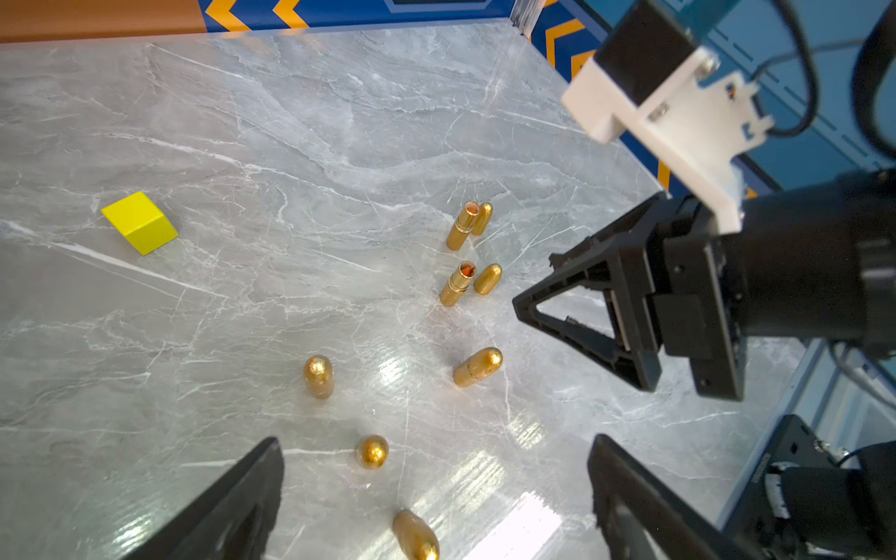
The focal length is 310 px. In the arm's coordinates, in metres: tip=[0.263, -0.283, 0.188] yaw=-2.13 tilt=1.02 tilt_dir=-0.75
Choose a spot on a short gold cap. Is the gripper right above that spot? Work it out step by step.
Short gold cap: pixel (421, 539)
Going straight down, the gripper lands at: (386, 459)
Error right in the picture ≈ 0.023 m
Error up in the picture ≈ -0.037 m
Picture right, in the arm's axes = (cos(yaw), sin(yaw)) = (cos(-2.13), sin(-2.13)) = (-0.531, -0.848)
Picture up, in the arm's axes = (-sin(yaw), cos(yaw)) = (0.848, -0.531)
Move = error right × picture right + error up × picture up = 0.023 × (-0.531, -0.848) + (-0.037) × (0.848, -0.531) = (-0.044, 0.000) m
Goal = tip + move = (0.263, -0.283) + (-0.044, 0.000) = (0.219, -0.283) m
Distance to move = √((-0.044)² + 0.000²) = 0.044 m
Lined up (within 0.02 m)? 0.044 ≥ 0.02, so no
